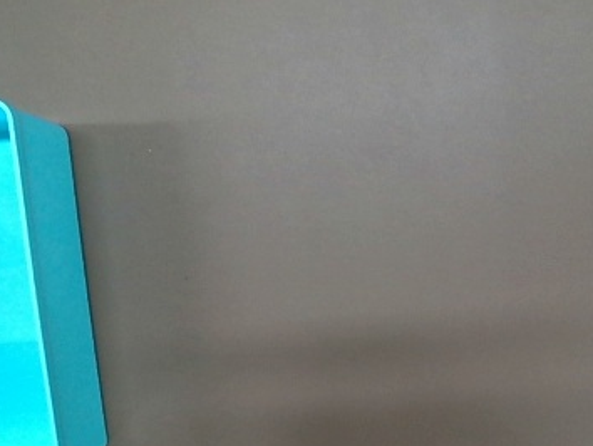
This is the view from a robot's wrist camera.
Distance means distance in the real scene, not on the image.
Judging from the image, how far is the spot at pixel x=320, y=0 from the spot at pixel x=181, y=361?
33.8 centimeters
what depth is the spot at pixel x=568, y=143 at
53.6 centimeters
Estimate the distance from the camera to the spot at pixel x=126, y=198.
59.2 centimeters
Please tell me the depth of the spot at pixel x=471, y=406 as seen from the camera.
56.5 centimeters
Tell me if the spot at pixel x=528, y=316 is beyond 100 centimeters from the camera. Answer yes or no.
No
